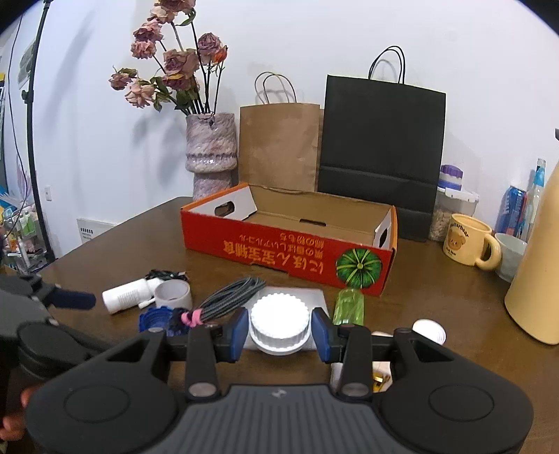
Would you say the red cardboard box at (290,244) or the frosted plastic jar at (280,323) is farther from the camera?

the red cardboard box

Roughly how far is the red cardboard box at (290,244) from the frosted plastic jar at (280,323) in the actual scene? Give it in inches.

8 inches

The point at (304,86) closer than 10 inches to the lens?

no

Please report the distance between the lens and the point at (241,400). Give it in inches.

2 inches

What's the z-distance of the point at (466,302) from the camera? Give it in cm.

32 centimeters

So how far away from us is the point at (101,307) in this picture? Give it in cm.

28 centimeters

